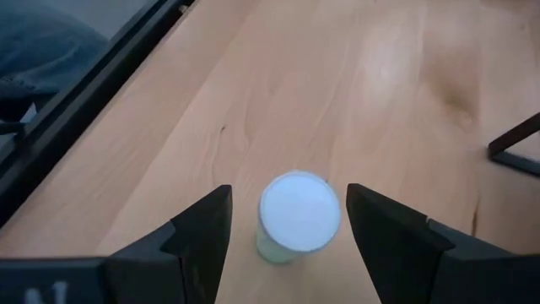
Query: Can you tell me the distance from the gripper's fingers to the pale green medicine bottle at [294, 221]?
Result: I estimate 0.024 m.
